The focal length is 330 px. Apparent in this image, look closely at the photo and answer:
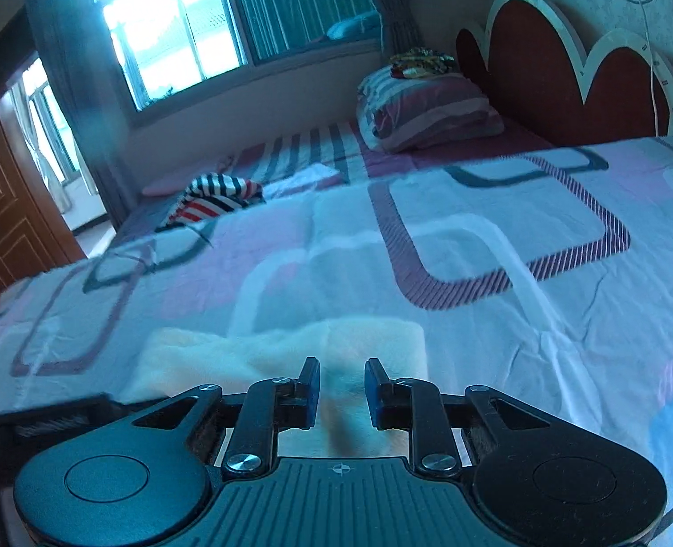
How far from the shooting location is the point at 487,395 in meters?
0.08

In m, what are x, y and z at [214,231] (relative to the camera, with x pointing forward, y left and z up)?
(0.421, 0.163, 0.057)

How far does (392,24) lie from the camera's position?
4.577 feet

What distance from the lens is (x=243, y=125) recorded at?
5.735 feet

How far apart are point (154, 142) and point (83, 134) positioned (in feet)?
1.66

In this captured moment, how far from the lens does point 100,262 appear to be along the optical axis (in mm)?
466

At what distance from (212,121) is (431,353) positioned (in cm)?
194.2

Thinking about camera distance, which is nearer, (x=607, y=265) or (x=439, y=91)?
(x=607, y=265)

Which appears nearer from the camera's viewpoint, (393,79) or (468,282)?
(468,282)

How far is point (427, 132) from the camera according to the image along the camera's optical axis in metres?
1.13

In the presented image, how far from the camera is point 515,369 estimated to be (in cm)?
18.4

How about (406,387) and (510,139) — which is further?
(510,139)

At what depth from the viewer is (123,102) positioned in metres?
1.60

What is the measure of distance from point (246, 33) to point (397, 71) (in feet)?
3.09

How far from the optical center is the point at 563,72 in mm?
755

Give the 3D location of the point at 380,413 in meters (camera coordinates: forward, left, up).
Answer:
(0.089, -0.013, -0.040)

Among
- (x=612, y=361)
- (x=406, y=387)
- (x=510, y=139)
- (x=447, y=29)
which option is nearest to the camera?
(x=406, y=387)

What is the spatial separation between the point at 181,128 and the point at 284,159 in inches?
31.82

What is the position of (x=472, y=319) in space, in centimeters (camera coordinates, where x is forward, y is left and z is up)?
(22.4, -9.8, -3.2)

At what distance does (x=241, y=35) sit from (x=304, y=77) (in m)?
0.47

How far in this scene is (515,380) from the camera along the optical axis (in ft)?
0.58

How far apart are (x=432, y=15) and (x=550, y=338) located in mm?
1930

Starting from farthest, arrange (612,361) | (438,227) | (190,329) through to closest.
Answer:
(438,227), (190,329), (612,361)
